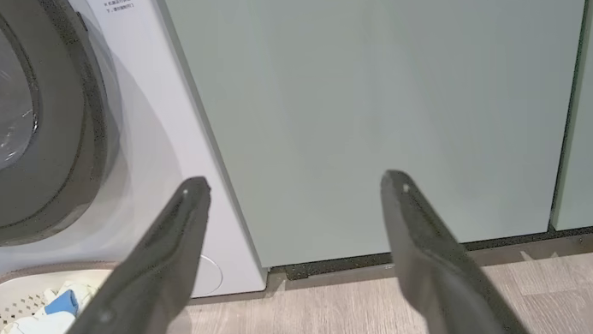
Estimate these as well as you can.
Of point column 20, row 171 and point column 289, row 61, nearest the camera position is point column 289, row 61.
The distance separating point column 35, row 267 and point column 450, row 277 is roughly 0.740m.
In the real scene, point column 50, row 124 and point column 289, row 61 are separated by 0.280m, point to point.
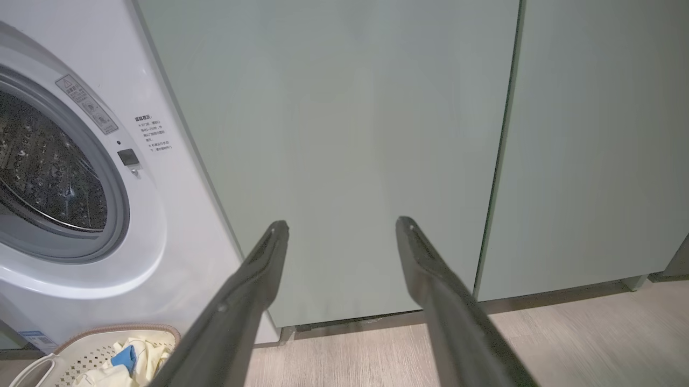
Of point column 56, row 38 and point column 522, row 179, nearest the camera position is point column 56, row 38.
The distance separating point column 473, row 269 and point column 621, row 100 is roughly 0.342m.
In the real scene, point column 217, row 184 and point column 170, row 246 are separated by 0.155m, point to point.
